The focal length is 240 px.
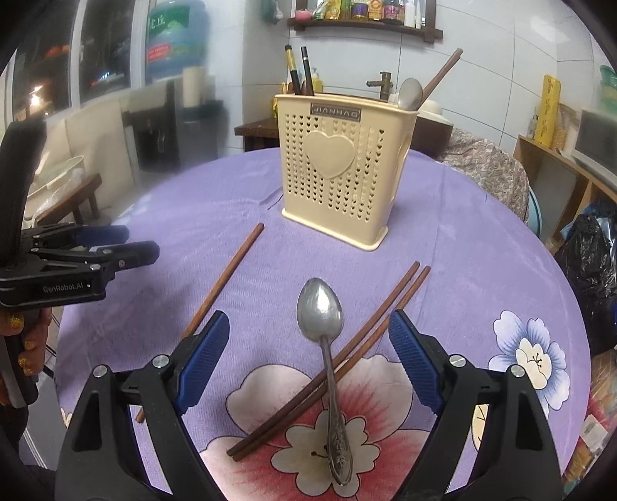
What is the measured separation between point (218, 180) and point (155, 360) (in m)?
0.38

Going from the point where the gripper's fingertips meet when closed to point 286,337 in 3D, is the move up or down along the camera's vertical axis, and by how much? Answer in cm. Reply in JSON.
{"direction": "down", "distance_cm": 3.2}

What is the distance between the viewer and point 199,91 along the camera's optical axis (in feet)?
2.23

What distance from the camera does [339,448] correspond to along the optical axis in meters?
0.10

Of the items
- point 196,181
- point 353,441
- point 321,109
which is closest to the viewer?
point 353,441

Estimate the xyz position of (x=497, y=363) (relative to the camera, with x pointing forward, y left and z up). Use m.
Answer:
(0.144, -0.171, -0.104)

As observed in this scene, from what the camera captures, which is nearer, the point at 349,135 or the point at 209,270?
the point at 349,135

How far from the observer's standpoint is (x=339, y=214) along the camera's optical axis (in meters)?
0.26

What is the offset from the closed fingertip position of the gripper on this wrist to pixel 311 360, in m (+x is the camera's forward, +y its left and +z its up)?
(0.031, -0.001, -0.045)

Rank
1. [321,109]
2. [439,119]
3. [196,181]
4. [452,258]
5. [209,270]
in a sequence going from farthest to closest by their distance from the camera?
1. [439,119]
2. [196,181]
3. [452,258]
4. [209,270]
5. [321,109]

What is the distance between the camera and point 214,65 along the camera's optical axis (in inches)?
29.85

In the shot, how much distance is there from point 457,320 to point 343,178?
17.9 cm

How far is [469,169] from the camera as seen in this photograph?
0.60 metres

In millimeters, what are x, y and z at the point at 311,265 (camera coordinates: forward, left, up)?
(238, -3, -16)

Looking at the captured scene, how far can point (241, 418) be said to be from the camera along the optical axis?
0.12 meters

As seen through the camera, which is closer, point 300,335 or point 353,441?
point 353,441

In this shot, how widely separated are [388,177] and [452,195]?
278 millimetres

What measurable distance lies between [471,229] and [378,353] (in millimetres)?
269

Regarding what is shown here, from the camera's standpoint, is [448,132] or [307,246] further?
[448,132]

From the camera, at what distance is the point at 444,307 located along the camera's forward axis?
19.8cm

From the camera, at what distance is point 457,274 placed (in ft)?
0.76

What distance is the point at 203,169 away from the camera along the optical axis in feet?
1.44

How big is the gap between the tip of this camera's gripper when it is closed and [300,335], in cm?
5.7

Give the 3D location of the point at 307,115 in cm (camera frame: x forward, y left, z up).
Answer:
(20.6, 0.1, 13.1)

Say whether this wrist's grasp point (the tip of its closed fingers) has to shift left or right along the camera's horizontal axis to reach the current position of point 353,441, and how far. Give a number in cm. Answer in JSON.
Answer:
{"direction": "right", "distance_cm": 2.7}

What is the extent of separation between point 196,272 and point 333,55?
124.5cm

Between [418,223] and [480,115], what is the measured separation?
41.07 inches
